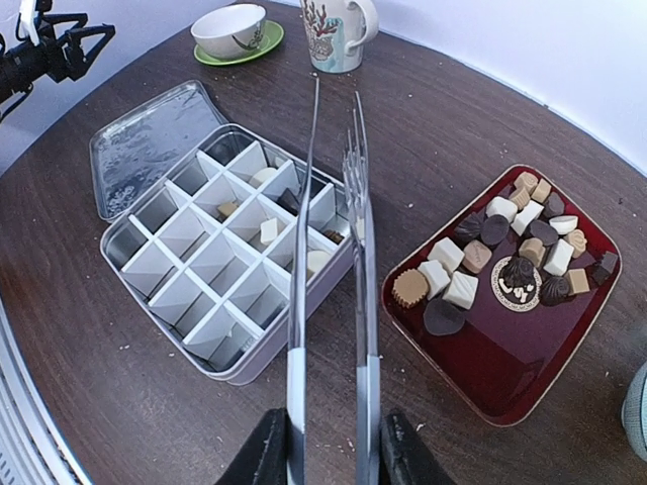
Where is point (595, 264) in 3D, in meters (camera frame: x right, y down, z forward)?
(0.279, 0.026, 0.281)

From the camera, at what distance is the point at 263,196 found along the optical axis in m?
0.285

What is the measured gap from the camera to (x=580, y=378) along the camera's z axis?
0.239 meters

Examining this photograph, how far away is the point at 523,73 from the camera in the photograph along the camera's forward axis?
422 mm

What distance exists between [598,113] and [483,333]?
1.267ft

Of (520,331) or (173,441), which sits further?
(520,331)

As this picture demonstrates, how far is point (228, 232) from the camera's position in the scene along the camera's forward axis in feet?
0.884

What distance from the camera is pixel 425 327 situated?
0.898 ft

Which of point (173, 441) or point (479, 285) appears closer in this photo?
point (173, 441)

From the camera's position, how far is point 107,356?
0.271m

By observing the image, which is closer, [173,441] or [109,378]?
[173,441]

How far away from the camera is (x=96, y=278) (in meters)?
0.311

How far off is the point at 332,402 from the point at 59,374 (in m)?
0.282

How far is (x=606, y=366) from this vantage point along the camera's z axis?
0.240 metres

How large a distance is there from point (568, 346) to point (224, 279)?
32.2 centimetres

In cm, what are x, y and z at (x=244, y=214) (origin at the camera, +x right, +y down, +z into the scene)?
(-7.1, -2.1, 28.4)

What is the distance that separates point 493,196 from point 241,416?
32.1 cm

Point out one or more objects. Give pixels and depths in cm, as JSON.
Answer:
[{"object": "dark red tray", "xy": [526, 375], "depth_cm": 24.7}, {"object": "white divided box", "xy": [193, 304], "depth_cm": 28.9}, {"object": "chocolate", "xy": [520, 272], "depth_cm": 27.4}]
